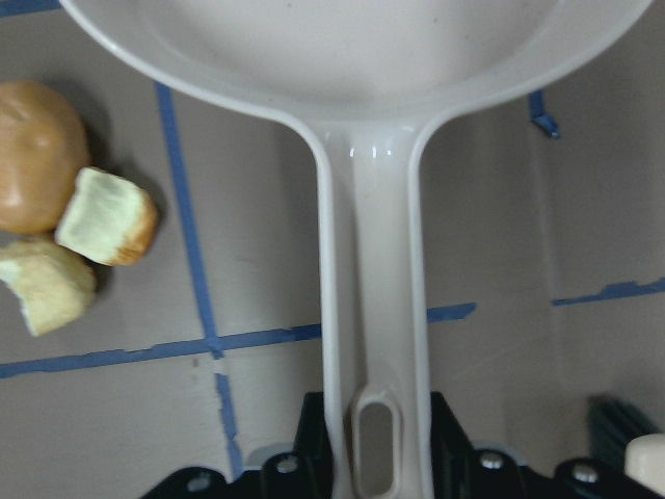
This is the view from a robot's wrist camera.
What's the depth of point (207, 199) in this frame (cm)? No need to be exact. Number only.
Answer:
33
Give the depth of the handle at (369, 312) relative to the camera. Use cm. No need to be exact. Number only.
Answer:
15
Give me the range from the camera to point (127, 197). Use cm. No need to be exact. Number only.
Answer:
30
Not the pixel distance, the real one: how far is point (207, 199) from the handle at (369, 312) (cm)? No need to be exact. Number only.
Answer:
21
Report the depth value at point (156, 457). Use cm. No need to be exact. Number only.
Answer:
34
